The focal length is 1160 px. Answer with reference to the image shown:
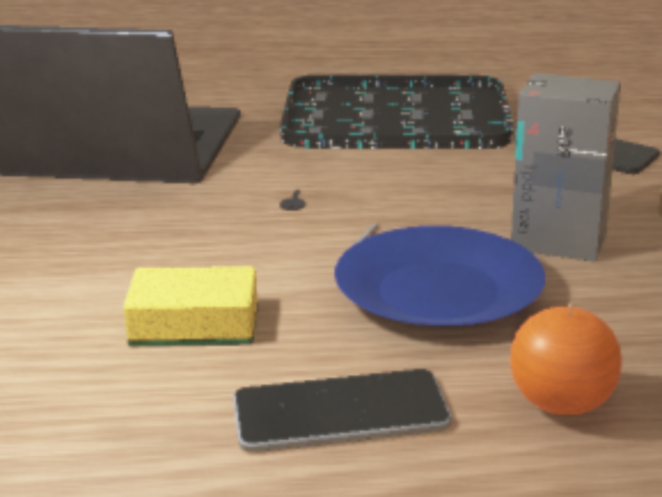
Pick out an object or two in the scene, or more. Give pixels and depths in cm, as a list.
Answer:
- plate (440, 275): 107.7 cm
- sponge (191, 308): 96.6 cm
- box (564, 166): 107.2 cm

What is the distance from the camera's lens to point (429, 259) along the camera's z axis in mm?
1104

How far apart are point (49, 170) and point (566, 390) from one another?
0.695m

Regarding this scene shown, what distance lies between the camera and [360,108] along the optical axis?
148.4cm

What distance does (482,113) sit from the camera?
4.798 ft

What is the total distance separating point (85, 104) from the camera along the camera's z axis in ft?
4.003

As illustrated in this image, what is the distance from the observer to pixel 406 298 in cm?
104.0

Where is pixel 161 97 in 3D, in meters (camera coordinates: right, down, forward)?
(-0.174, -0.156, 1.199)

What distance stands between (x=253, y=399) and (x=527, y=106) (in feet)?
1.253

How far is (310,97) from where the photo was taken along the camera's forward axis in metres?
1.526

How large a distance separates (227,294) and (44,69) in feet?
1.210

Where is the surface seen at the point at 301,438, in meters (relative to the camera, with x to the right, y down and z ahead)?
(-0.022, 0.139, 0.851)

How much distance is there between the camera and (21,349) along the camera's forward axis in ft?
3.234

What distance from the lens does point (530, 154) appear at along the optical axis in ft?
3.541
